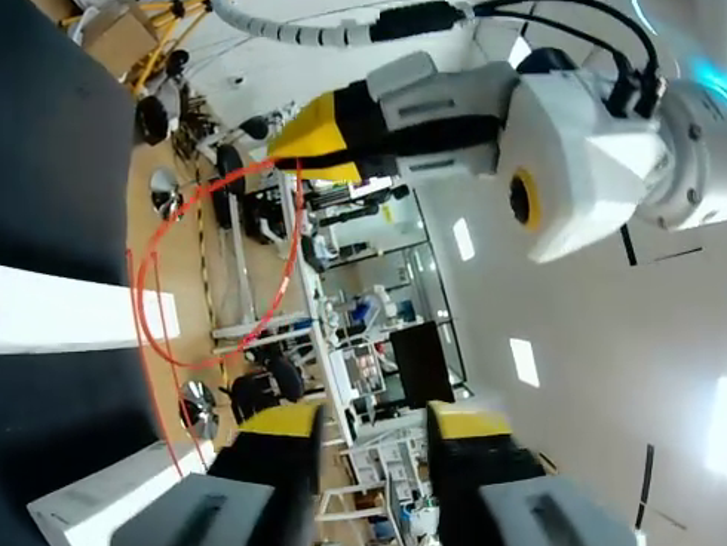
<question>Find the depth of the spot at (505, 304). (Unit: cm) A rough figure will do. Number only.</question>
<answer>365</answer>
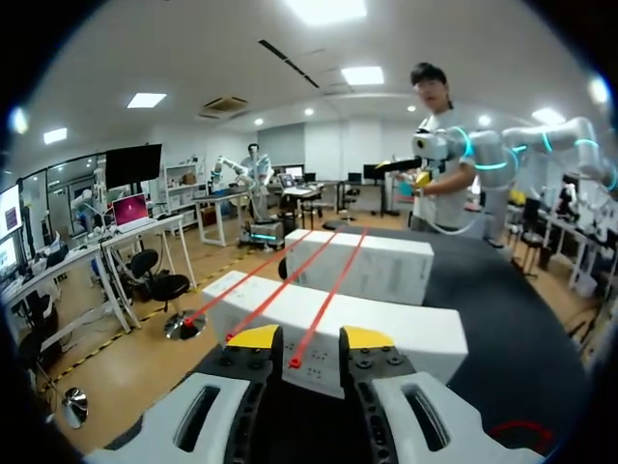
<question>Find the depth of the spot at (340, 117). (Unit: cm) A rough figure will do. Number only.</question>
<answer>450</answer>
